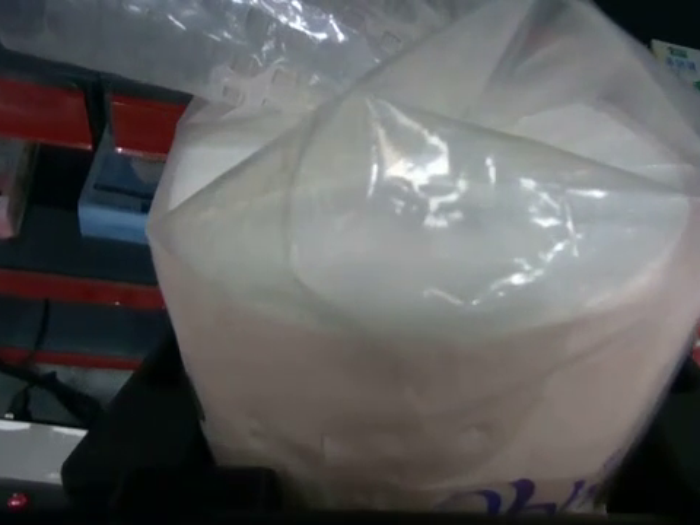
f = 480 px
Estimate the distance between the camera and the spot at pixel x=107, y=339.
99.6 centimetres
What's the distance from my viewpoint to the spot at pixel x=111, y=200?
66.0 centimetres
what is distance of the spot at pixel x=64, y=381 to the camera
99.1 centimetres
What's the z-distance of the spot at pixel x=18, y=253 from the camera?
65.3 centimetres
